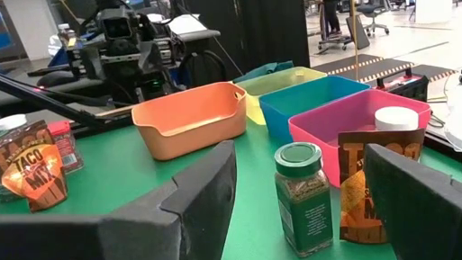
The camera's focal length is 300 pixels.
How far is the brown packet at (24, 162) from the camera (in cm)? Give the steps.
Actual span ≈ 11.9 cm
Endpoints: (10, 131), (45, 207)
Span in pixels = √((45 - 10)² + (207 - 131)²) = 84 px
Depth = focal length · actual span / span in pixels = 300 · 11.9 / 84 = 42.5 cm
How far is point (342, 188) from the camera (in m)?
0.290
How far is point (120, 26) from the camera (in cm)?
53.3
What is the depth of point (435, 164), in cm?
41.0
